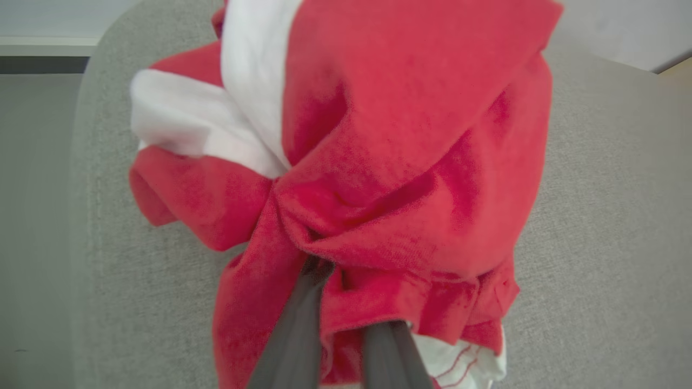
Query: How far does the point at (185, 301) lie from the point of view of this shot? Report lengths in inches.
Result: 4.6
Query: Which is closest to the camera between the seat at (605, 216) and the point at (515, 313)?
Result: point at (515, 313)
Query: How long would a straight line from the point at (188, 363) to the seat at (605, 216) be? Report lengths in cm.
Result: 22.6
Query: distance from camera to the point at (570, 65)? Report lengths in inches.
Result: 7.4
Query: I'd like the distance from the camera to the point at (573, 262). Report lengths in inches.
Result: 5.2
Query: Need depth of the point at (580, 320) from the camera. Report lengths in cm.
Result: 12.4
